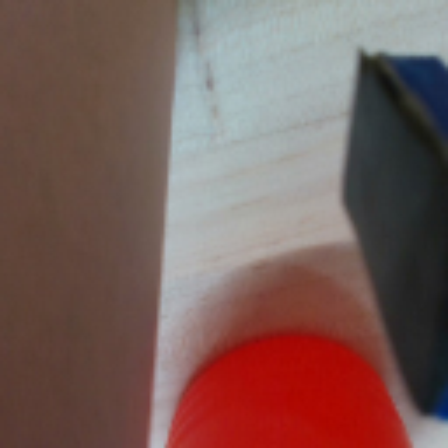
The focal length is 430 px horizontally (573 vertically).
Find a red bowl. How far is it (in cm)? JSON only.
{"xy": [281, 400], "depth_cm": 13.6}
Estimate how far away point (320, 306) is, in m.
0.15
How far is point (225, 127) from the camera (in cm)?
11.6
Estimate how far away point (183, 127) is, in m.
0.12
